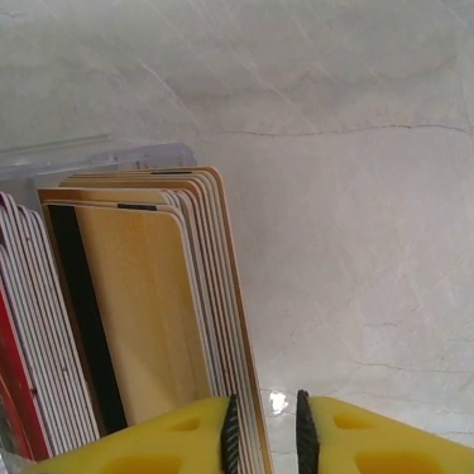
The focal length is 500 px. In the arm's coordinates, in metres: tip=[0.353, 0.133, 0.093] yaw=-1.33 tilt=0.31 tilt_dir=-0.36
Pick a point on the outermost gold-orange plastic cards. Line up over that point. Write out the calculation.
Outermost gold-orange plastic cards: at (145, 310)
Spot straight below the gripper: (263, 410)
Offset right in the picture ≈ -0.021 m
Offset up in the picture ≈ 0.018 m
Picture right, in the arm's axes = (cos(yaw), sin(yaw)) = (cos(-1.33), sin(-1.33)) = (0.238, -0.971)
Picture up, in the arm's axes = (-sin(yaw), cos(yaw)) = (0.971, 0.238)
Move = offset right · picture right + offset up · picture up = -0.021 · (0.238, -0.971) + 0.018 · (0.971, 0.238) = (0.012, 0.025) m
Target = tip + move = (0.353, 0.133) + (0.012, 0.025) = (0.365, 0.158) m
Distance to move = √(0.012² + 0.025²) = 0.028 m
Lined up to begin with (within 0.02 m)? 0.028 ≥ 0.02, so no
